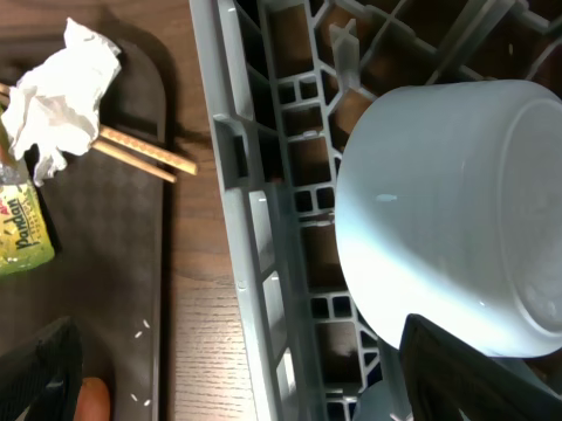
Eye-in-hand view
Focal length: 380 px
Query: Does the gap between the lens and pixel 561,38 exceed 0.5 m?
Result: no
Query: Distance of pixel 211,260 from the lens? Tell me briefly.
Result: The distance from the camera to pixel 211,260 is 0.267 m.
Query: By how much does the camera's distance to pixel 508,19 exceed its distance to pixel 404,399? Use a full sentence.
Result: Relative to the camera, pixel 508,19 is deeper than pixel 404,399 by 0.047 m.
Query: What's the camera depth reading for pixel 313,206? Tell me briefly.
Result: The scene depth at pixel 313,206 is 0.236 m.
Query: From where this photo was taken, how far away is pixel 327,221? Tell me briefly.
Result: Pixel 327,221 has a depth from the camera of 0.235 m.
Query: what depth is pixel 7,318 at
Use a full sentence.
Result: Seen from the camera, pixel 7,318 lies at a depth of 0.303 m.
